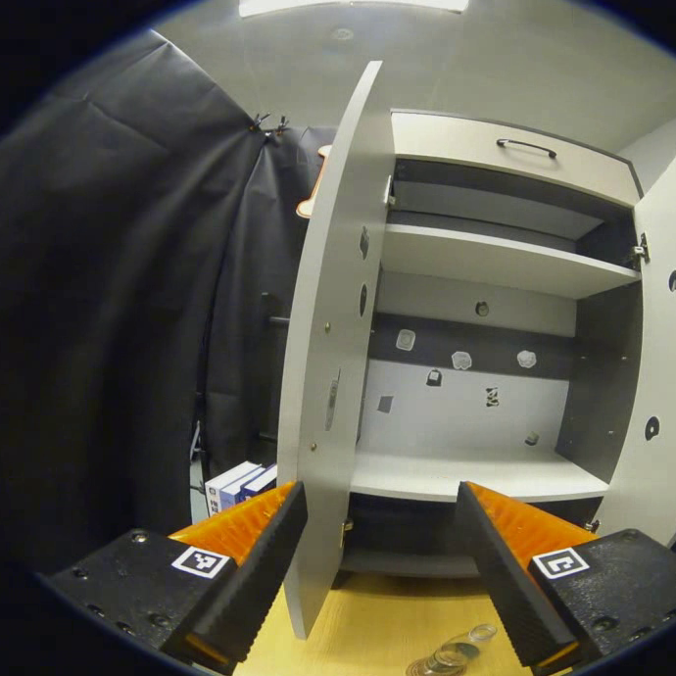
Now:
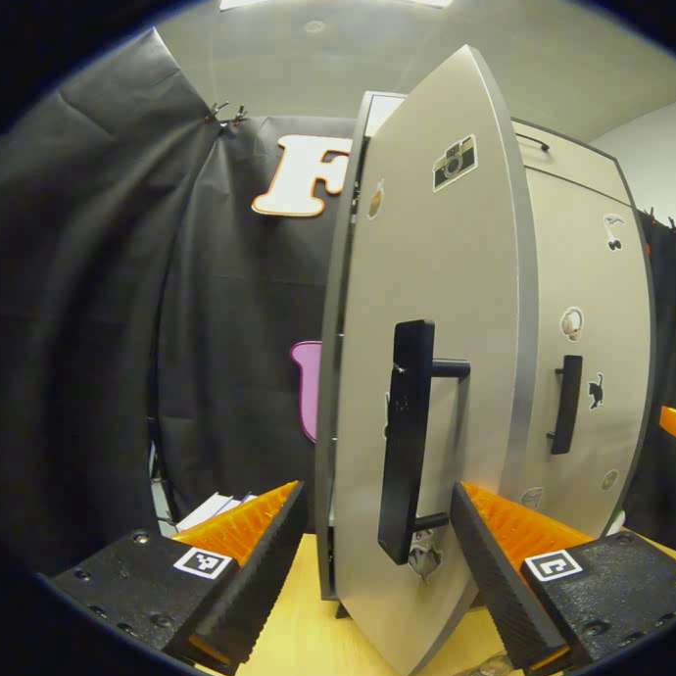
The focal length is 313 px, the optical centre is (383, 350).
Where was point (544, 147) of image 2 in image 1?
[551, 154]
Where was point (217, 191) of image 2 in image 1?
[265, 196]
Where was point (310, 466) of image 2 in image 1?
hidden
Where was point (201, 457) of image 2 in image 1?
[240, 429]
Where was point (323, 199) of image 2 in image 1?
hidden
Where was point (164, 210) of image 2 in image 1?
[217, 212]
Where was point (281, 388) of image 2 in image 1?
hidden
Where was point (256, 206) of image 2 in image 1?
[299, 210]
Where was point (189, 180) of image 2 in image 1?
[240, 186]
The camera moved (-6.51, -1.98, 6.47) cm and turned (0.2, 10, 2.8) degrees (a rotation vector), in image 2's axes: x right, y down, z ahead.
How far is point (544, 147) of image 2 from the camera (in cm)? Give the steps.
Match in image 1: (551, 154)
Lens distortion: too large to triangulate
Estimated depth ≈ 37.6 cm
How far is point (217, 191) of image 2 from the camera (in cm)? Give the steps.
Match in image 1: (265, 196)
Lens distortion: too large to triangulate
Estimated depth ≈ 60.7 cm
